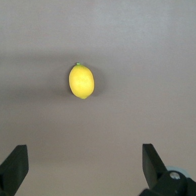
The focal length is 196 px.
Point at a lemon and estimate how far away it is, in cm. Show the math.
Pixel: (81, 81)
Edges: (81, 64), (81, 98)
Size in pixels = 98 − 64 = 34 px
True size ≈ 8.6 cm
Distance = focal length × true size / size in pixels = 196 × 8.6 / 34 = 49.6 cm
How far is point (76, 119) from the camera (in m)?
0.552
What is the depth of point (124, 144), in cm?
56.8
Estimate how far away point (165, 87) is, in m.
0.538
